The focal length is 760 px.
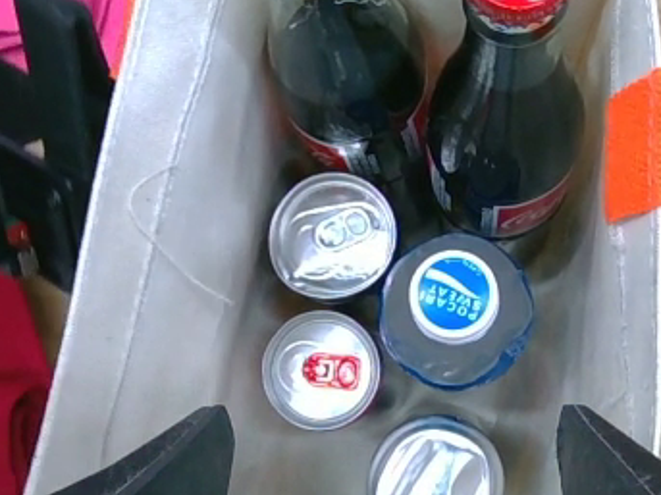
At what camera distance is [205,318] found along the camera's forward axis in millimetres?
280

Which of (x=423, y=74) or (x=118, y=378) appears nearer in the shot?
(x=118, y=378)

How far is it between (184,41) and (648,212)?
150 millimetres

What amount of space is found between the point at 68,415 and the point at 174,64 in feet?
0.36

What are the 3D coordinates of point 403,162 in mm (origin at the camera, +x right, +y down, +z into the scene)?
(33, -37, 335)

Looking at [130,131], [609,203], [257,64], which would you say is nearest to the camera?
[609,203]

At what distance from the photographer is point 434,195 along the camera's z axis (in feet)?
1.16

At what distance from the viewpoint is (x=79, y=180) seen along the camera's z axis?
0.25m

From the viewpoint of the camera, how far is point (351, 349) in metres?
0.33

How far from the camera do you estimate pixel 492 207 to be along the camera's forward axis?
11.53 inches

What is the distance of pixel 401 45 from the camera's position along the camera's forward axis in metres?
0.28

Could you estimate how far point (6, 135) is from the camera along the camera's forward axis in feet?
0.86

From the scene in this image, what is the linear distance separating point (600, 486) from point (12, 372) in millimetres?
433

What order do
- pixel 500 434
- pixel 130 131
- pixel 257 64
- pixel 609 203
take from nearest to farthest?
pixel 609 203, pixel 130 131, pixel 257 64, pixel 500 434

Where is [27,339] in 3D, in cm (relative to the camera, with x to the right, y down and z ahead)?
(-17.9, 5.6, 46.9)

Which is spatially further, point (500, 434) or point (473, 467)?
point (500, 434)

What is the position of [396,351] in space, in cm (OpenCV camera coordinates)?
(2.6, 4.1, 29.4)

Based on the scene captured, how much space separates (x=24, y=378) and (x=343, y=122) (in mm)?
284

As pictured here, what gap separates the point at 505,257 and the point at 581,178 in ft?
0.21

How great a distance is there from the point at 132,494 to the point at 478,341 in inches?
7.57

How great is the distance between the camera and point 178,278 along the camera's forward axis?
0.852 feet

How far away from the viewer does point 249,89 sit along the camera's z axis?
0.941 ft

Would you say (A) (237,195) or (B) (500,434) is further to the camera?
(B) (500,434)
